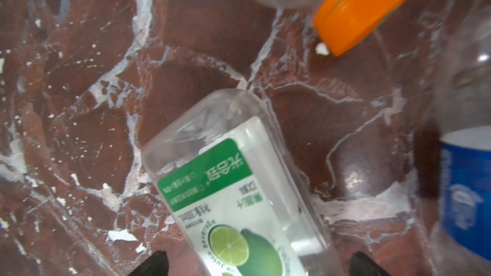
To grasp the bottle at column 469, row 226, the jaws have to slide right.
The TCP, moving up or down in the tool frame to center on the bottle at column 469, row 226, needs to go 2.9 cm up.
